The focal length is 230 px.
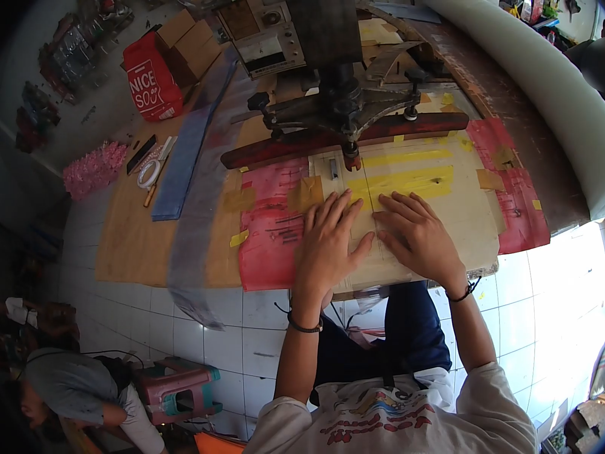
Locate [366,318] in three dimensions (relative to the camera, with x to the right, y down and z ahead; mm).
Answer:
(315, 459, 1065)

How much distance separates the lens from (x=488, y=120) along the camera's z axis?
1.170 feet

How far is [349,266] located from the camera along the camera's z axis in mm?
326

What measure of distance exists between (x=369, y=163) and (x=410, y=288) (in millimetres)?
301

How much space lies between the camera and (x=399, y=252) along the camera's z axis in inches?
12.57

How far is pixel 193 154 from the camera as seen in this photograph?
52.9cm

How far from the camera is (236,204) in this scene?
44.7cm

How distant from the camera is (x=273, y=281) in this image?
38.4cm

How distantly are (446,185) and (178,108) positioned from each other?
832 millimetres

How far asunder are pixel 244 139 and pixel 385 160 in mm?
324

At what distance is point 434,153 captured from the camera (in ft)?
1.224

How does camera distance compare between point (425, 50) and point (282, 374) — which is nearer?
point (282, 374)

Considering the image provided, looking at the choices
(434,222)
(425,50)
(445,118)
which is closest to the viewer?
(434,222)

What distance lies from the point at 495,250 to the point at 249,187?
0.476 metres

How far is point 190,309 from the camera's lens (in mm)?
438

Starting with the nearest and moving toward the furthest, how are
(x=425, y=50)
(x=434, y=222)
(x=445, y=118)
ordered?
(x=434, y=222)
(x=445, y=118)
(x=425, y=50)

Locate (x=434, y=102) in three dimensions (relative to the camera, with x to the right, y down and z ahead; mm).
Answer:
(300, -289, 415)

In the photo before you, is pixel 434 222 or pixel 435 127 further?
pixel 435 127

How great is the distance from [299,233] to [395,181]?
0.190 meters

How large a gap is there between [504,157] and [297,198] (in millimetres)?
434

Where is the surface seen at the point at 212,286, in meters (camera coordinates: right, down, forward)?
(-0.171, 0.112, 0.404)

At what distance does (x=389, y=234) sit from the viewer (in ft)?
1.088
